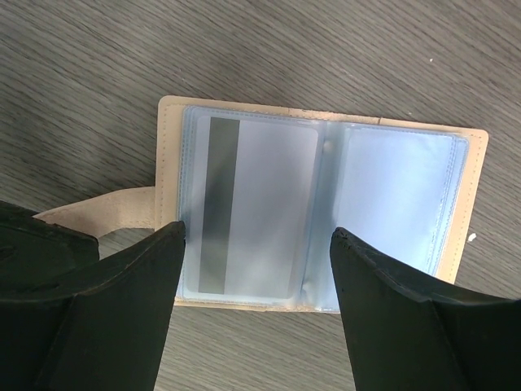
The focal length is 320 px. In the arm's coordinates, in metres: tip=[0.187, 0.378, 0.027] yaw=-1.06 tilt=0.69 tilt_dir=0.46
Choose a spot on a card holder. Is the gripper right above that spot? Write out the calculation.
Card holder: pixel (270, 183)
Spot straight below the gripper: (255, 230)
Error right in the image ≈ 0.007 m
Error up in the image ≈ 0.023 m
Image right, in the arm's axes = (cos(yaw), sin(yaw)) = (cos(-1.06), sin(-1.06)) = (0.489, -0.872)
Image up, in the arm's axes = (-sin(yaw), cos(yaw)) = (0.872, 0.489)
Move = error right · image right + error up · image up = 0.007 · (0.489, -0.872) + 0.023 · (0.872, 0.489) = (0.023, 0.005) m
Goal = tip + move = (0.187, 0.378) + (0.023, 0.005) = (0.210, 0.383) m
Distance to move = √(0.023² + 0.005²) = 0.024 m
Lined up (within 0.02 m)? 0.024 ≥ 0.02, so no
